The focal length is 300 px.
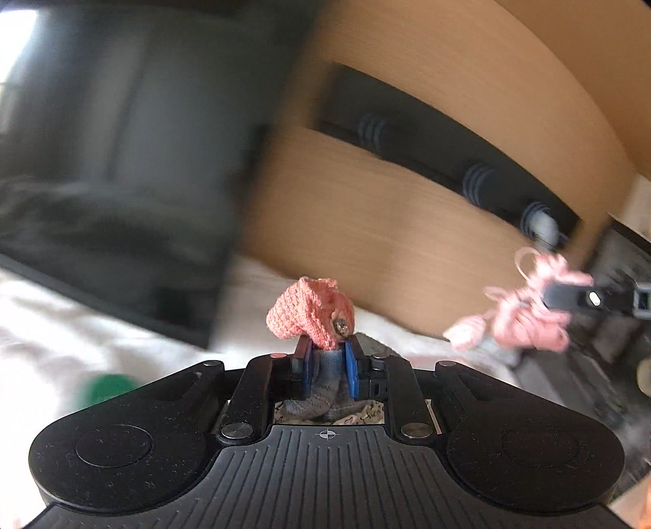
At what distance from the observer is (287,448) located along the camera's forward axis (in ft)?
0.18

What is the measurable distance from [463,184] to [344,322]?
0.32m

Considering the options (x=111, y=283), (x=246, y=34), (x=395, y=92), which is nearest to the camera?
(x=246, y=34)

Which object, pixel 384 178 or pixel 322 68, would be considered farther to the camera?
pixel 384 178

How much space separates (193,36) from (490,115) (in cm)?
35.7

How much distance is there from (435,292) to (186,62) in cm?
45.4

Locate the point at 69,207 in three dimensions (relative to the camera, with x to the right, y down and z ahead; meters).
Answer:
(-0.236, -0.061, 0.200)

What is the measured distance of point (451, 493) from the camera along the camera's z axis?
0.04m

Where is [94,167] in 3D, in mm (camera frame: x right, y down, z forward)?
(-200, -91, 194)

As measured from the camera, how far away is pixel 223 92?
0.20 metres

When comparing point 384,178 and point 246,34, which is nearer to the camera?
point 246,34

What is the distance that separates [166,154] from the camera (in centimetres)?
20.5

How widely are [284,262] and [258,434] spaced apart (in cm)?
36.2

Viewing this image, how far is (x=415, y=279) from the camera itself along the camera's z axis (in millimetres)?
461

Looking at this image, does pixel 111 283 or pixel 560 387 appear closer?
pixel 111 283

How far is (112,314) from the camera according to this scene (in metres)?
0.25

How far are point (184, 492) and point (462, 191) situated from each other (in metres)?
0.42

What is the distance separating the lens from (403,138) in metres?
0.33

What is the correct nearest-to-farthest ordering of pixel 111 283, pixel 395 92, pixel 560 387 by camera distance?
1. pixel 111 283
2. pixel 395 92
3. pixel 560 387

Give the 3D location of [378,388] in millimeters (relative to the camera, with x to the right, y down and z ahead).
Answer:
(16, 38, 99)

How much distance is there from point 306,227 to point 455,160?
210mm

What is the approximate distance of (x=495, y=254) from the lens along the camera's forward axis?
0.45 m

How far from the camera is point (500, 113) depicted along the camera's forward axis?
0.33 metres
